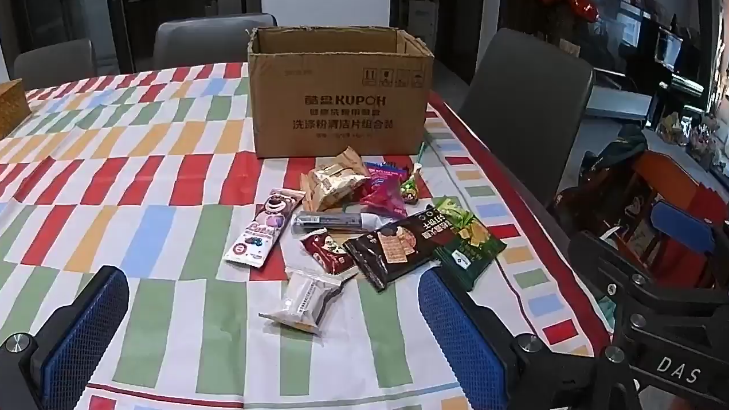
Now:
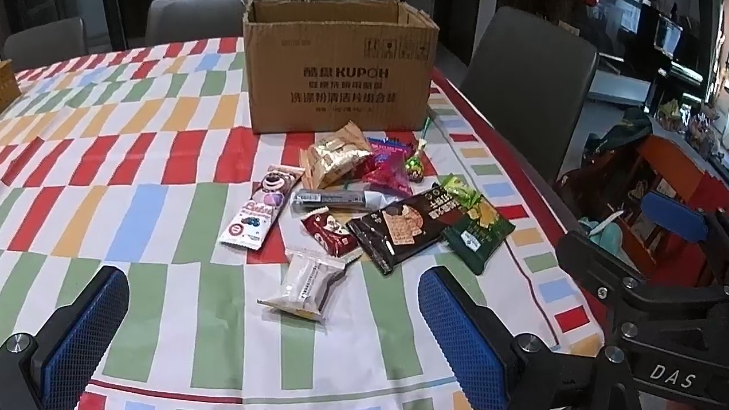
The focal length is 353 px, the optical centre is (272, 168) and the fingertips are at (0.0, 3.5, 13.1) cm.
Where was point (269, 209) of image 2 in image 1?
[271, 230]
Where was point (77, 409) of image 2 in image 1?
out of view
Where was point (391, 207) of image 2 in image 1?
[386, 228]
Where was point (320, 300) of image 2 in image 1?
[317, 314]
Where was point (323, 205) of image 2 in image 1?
[322, 226]
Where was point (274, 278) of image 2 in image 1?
[275, 294]
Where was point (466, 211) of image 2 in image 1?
[458, 231]
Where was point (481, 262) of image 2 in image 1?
[471, 279]
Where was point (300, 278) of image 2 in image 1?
[299, 293]
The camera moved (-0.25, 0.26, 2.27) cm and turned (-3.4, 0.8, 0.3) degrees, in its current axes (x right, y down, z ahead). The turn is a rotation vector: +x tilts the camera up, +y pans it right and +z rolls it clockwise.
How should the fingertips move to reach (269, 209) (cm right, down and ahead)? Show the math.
Match in image 1: (271, 230)
Lens distortion: small
Corrected for the turn = (271, 230) rotated by (3.4, -0.8, -0.3) degrees = (266, 209)
Shift in x = 266 − 269 = -3 px, too small to triangulate
Depth ≈ 33.4 cm
Right of the camera = (x − centre x) × depth ÷ focal length = (269 − 272) × 33.4 ÷ 353 = -0.3 cm
Down from the camera = (y − centre y) × depth ÷ focal length = (209 − 168) × 33.4 ÷ 353 = 3.9 cm
Offset = (right, down, depth) − fingertips = (-0.3, 3.9, 33.4) − (0.0, 3.5, 13.1) = (-0.3, 0.4, 20.3) cm
Between the fingers? no
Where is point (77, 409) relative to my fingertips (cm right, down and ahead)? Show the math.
Match in image 1: out of view, so can't triangulate
Depth ≈ 18.1 cm
Right of the camera ≈ -14.2 cm
Down from the camera ≈ 17.4 cm
Offset = (right, down, depth) − fingertips = (-14.2, 17.4, 18.1) − (0.0, 3.5, 13.1) = (-14.2, 13.9, 5.0) cm
Between the fingers? no
